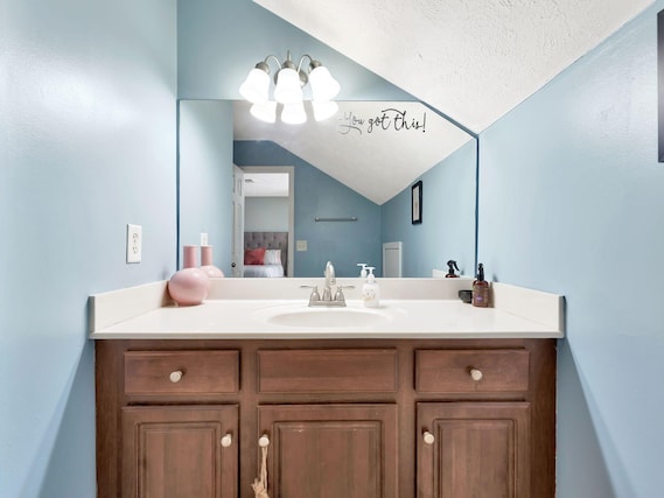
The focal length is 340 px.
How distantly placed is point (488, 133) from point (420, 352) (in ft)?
3.08

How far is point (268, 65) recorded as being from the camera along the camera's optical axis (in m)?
1.46

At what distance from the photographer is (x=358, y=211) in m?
1.52

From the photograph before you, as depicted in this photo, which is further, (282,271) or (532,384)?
(282,271)

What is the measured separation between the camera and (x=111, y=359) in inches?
36.8

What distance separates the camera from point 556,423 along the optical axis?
970 millimetres

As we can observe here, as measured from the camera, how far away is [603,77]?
0.83m

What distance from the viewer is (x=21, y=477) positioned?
27.3 inches

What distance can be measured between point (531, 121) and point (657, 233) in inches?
21.5

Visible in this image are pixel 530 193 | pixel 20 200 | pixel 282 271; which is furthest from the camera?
pixel 282 271

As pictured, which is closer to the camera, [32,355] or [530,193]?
[32,355]

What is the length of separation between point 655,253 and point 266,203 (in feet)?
4.08

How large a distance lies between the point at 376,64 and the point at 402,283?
0.91m

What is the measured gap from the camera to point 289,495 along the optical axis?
947 mm

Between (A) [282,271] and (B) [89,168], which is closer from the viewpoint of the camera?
(B) [89,168]

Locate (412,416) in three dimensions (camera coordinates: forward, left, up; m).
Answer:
(0.97, -0.22, -0.47)

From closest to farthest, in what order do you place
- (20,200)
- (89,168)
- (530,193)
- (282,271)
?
(20,200), (89,168), (530,193), (282,271)

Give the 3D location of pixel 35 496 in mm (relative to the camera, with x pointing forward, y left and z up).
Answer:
(729, 631, -527)

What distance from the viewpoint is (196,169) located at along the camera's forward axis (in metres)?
1.49

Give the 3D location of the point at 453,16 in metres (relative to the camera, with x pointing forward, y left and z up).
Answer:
(0.98, -0.34, 0.66)

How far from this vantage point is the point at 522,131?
1.15 m

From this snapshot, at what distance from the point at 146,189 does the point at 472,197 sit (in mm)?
1279

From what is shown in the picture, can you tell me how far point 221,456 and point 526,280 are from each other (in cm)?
107
